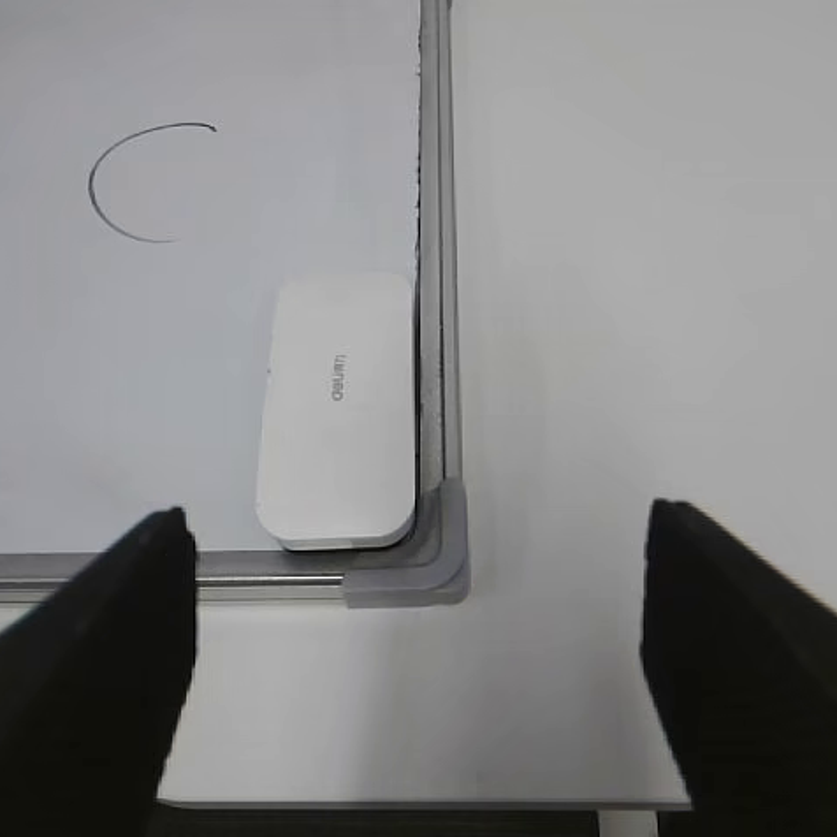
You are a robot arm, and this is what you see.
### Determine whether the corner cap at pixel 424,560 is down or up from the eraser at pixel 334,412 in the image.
down

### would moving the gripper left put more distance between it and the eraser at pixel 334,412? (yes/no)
no

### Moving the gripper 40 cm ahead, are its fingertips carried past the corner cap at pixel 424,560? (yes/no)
yes

